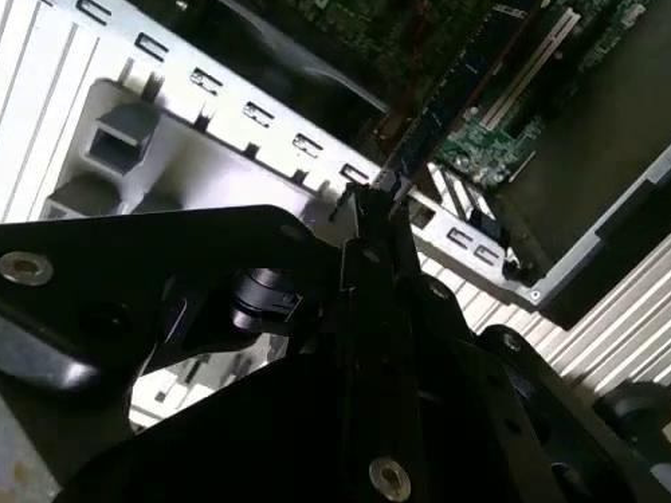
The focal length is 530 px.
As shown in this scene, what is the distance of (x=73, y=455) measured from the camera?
0.062 m

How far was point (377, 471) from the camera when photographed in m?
0.063

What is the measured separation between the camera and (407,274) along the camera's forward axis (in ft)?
0.420

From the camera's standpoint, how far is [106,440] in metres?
0.065

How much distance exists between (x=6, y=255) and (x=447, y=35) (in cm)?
32.0

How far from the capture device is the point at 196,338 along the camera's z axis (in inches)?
3.88

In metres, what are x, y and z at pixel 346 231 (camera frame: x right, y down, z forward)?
(0.003, -0.005, 0.141)

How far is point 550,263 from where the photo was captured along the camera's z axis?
0.244 m

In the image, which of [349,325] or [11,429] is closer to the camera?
[11,429]

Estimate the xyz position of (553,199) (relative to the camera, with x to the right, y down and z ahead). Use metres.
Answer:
(0.133, -0.032, 0.318)

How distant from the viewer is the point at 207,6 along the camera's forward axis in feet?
0.679

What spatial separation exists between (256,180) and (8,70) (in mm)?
180

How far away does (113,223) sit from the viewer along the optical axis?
86 mm

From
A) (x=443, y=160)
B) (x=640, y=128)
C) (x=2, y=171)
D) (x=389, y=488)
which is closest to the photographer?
(x=389, y=488)

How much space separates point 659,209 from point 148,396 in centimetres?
44.9

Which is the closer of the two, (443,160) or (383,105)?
(383,105)

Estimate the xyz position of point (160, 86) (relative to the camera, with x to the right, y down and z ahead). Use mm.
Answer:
(-119, -113, 365)

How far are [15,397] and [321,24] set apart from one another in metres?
0.317

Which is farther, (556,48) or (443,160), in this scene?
(443,160)

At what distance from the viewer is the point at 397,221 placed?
0.148m

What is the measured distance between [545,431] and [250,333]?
0.198 ft

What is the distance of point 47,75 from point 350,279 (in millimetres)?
348

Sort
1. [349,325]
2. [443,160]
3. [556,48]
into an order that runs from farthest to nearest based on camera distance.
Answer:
1. [443,160]
2. [556,48]
3. [349,325]
